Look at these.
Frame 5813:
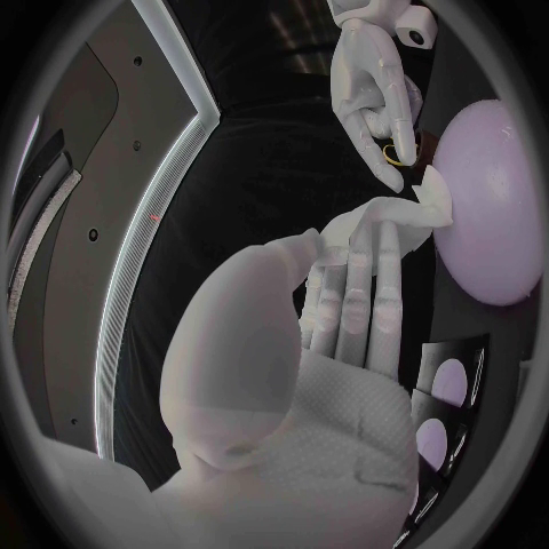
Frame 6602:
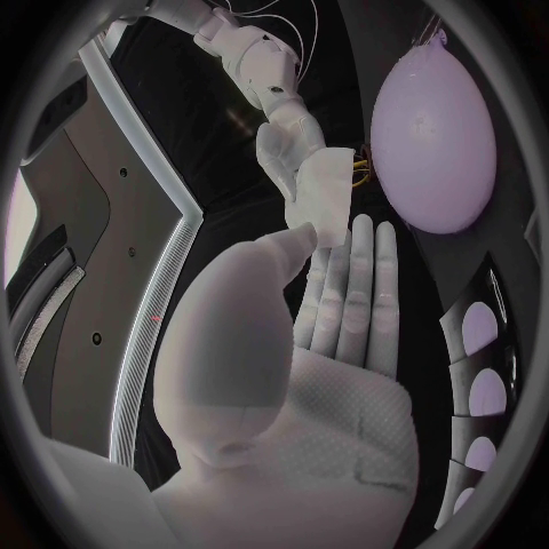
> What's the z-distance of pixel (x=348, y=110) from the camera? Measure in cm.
78 centimetres
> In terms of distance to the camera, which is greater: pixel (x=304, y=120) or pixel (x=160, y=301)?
pixel (x=160, y=301)
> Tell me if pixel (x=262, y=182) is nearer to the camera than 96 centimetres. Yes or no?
no
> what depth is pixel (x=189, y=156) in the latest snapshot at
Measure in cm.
121 centimetres
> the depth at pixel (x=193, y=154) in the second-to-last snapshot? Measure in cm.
123 centimetres
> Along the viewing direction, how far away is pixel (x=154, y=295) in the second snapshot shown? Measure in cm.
113 centimetres
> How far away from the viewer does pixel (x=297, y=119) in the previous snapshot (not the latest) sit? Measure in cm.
94 centimetres
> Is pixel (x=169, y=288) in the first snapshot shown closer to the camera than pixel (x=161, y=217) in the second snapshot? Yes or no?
yes
